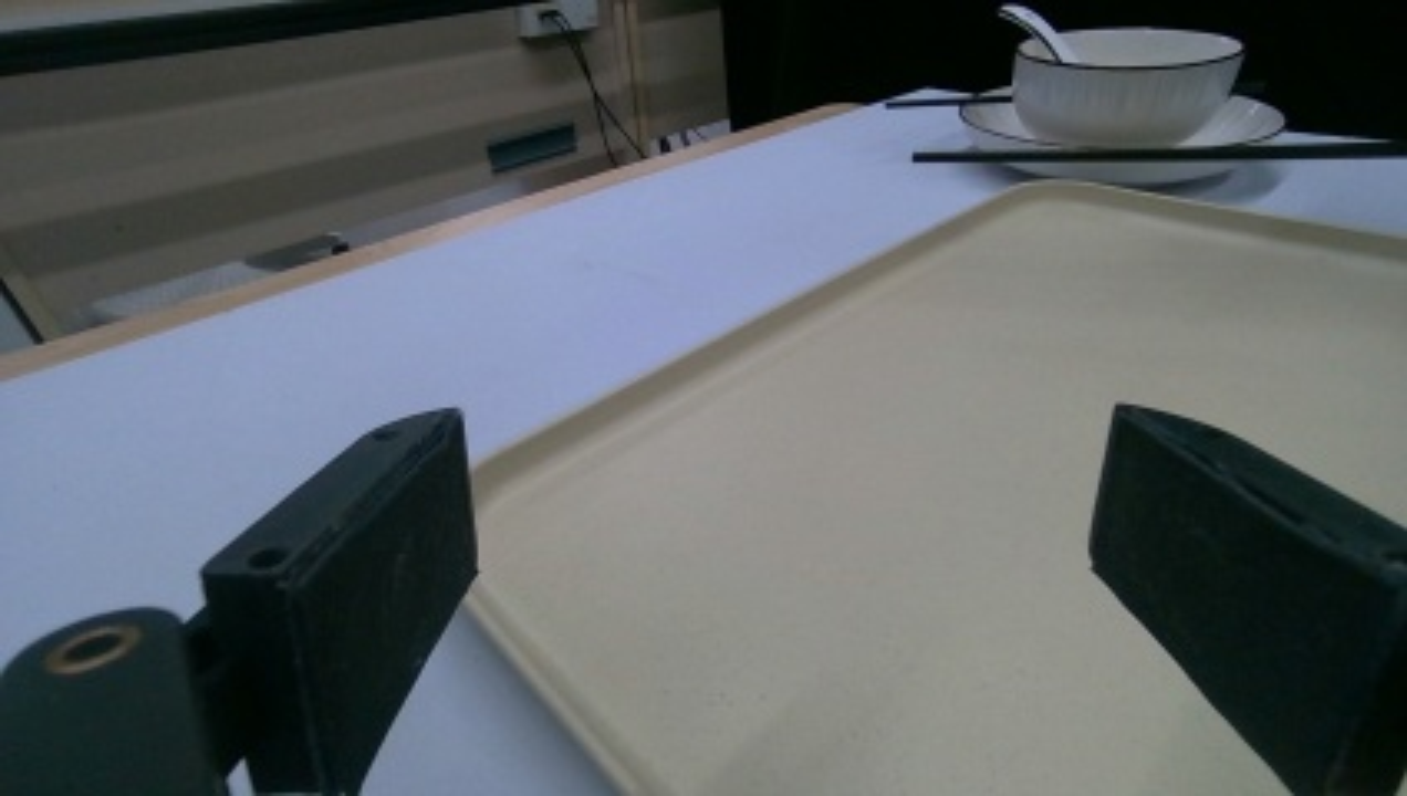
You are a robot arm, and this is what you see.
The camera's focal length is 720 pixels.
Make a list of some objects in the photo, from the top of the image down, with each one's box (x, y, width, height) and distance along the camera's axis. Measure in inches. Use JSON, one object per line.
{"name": "white bowl", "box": [1012, 27, 232, 119], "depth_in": 14.2}
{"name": "white saucer", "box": [959, 96, 325, 90], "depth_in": 17.8}
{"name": "beige tray", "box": [468, 182, 939, 614], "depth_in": 7.8}

